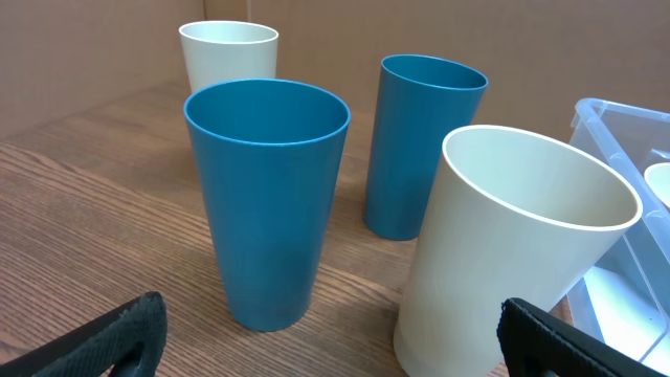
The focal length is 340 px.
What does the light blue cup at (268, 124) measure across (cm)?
7.4 cm
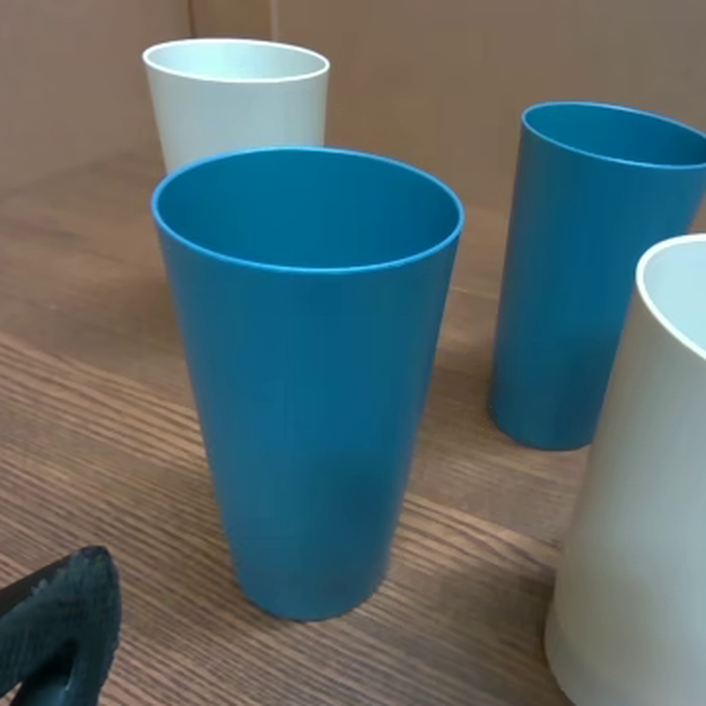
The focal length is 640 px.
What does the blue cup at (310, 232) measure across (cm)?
7.4 cm
